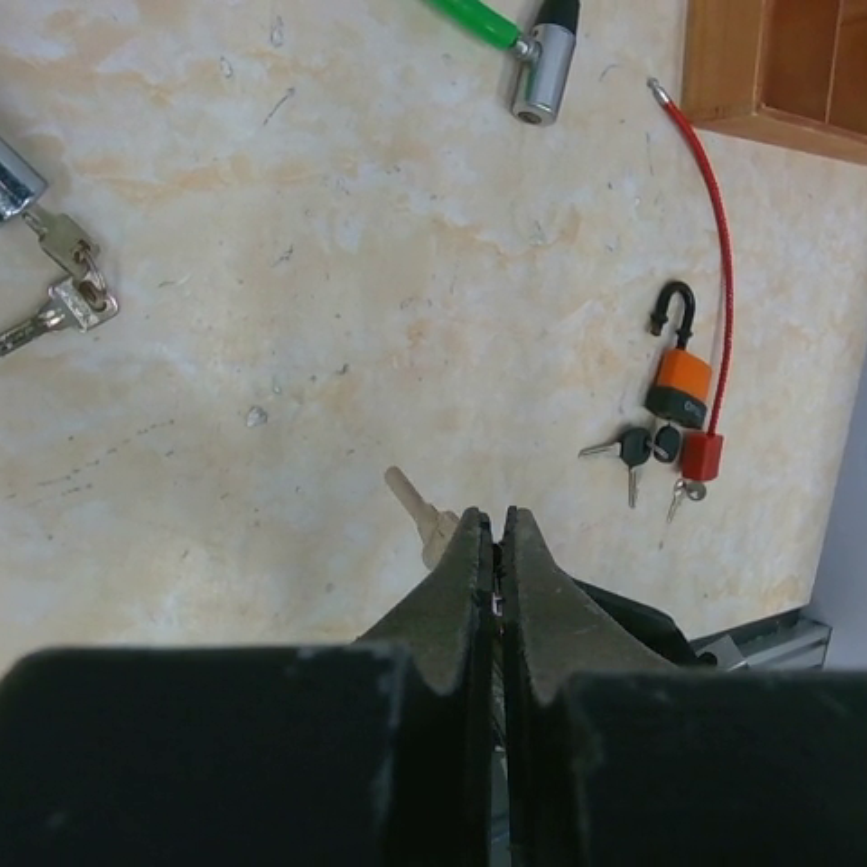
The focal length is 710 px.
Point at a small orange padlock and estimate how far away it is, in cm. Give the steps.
Location: (678, 396)
Endpoints: (676, 424), (685, 283)
Apparent span = √((685 - 676)² + (424 - 283)²) = 141 px
Actual span ≈ 9.0 cm
Distance from the camera = focal length × actual span / apparent span = 710 × 9.0 / 141 = 45.3 cm
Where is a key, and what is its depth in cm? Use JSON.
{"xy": [80, 306], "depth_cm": 23.6}
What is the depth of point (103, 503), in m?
0.26
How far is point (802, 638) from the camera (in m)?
0.70
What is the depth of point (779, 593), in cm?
65.2
